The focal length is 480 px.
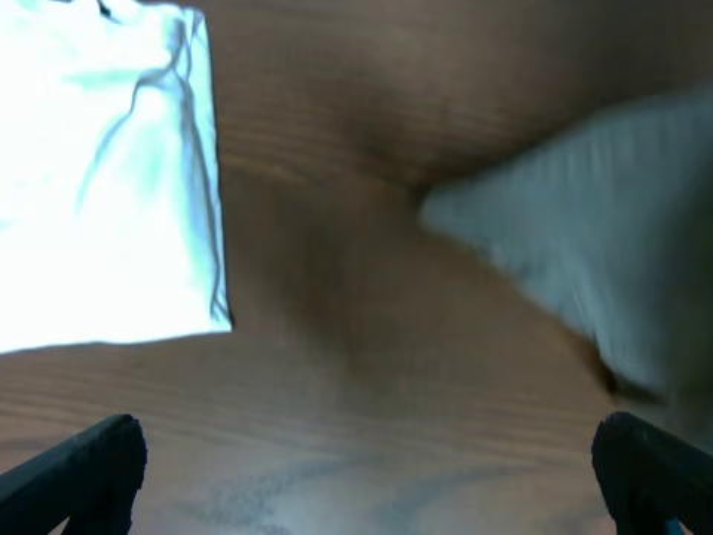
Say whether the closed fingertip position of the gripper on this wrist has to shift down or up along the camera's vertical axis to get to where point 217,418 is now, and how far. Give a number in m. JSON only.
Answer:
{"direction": "down", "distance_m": 0.061}

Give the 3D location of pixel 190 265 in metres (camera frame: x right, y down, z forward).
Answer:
(-0.104, -0.001, 0.307)

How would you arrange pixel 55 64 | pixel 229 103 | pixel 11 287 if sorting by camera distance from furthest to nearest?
pixel 229 103 → pixel 55 64 → pixel 11 287

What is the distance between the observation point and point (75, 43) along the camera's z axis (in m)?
0.32

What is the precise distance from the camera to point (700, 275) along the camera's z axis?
333 mm

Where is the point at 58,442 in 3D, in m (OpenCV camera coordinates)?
(-0.183, 0.107, 0.300)

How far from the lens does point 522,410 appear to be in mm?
315

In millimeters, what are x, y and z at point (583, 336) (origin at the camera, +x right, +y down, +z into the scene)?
(157, 48, 329)

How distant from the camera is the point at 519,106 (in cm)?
37.2

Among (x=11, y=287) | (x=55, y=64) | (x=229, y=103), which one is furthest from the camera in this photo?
(x=229, y=103)

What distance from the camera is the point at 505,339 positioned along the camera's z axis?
0.33 metres

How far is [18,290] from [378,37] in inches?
12.00

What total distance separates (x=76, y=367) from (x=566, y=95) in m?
0.40

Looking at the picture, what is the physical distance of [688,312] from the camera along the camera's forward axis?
33.0 centimetres

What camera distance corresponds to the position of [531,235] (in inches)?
13.60

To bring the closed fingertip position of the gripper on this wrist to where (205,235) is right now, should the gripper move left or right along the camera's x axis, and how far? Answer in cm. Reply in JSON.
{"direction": "left", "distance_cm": 10.0}

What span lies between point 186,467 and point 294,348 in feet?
0.32

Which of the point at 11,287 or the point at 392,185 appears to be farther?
the point at 392,185

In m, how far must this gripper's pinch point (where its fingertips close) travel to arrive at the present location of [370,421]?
0.23

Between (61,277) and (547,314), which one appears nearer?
(61,277)

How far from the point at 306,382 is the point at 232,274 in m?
0.09

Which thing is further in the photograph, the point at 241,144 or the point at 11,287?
the point at 241,144

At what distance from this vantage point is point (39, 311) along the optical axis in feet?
0.92

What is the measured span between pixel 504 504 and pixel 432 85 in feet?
0.99

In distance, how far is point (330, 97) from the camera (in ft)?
1.20

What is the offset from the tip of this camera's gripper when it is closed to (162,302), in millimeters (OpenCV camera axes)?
(-121, -12, 204)

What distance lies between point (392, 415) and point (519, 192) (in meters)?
0.18
